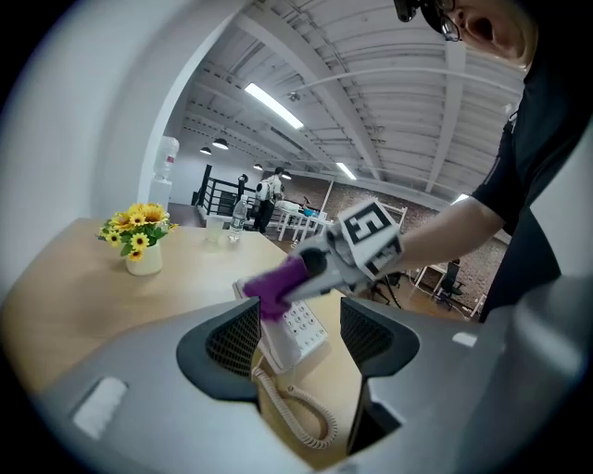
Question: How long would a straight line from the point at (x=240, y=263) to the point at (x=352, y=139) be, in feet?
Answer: 10.4

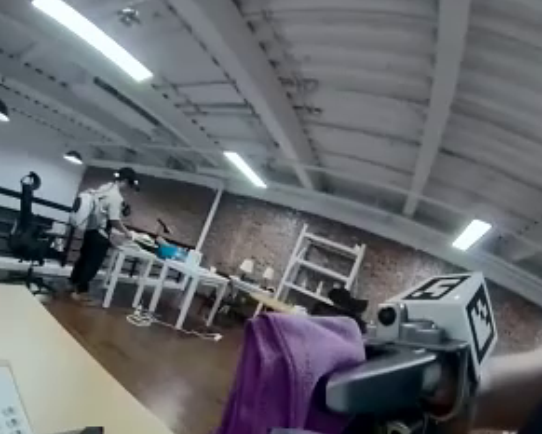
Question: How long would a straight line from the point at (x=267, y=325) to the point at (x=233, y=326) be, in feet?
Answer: 15.3

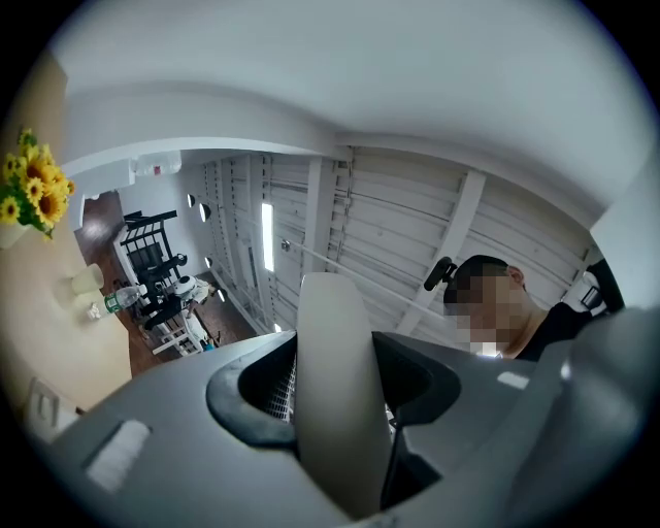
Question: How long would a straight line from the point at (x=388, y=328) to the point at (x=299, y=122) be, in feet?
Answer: 9.2

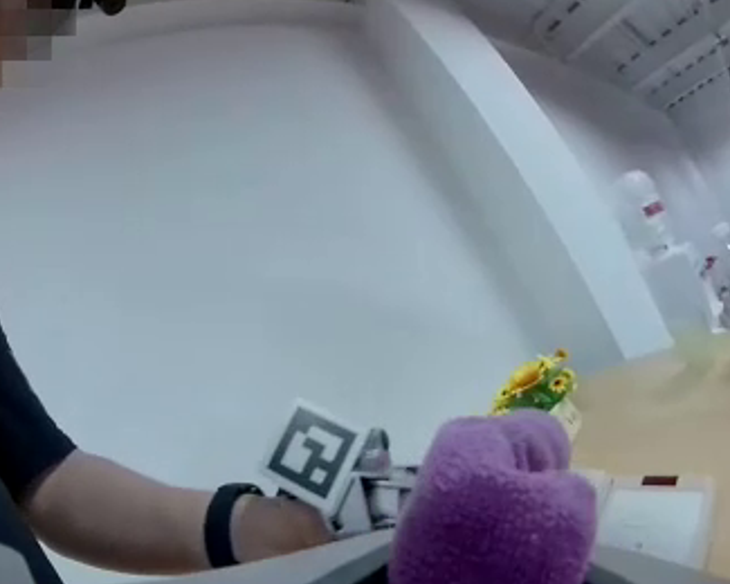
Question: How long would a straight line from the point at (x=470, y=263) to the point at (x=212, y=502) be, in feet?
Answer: 3.8

